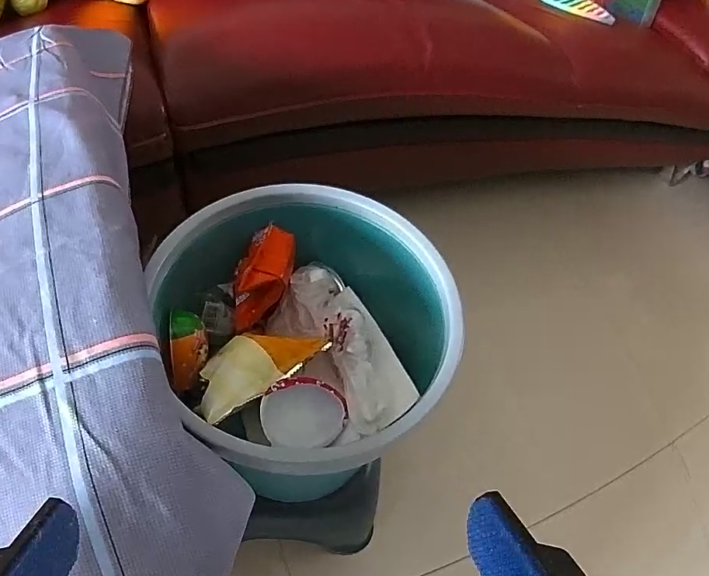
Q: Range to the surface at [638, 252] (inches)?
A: 42.3
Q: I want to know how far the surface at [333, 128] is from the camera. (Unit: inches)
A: 27.3
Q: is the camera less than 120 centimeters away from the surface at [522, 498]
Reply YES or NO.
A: YES
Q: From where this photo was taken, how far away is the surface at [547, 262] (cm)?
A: 98.7
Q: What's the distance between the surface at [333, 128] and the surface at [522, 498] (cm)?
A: 63.9
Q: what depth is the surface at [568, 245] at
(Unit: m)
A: 1.030
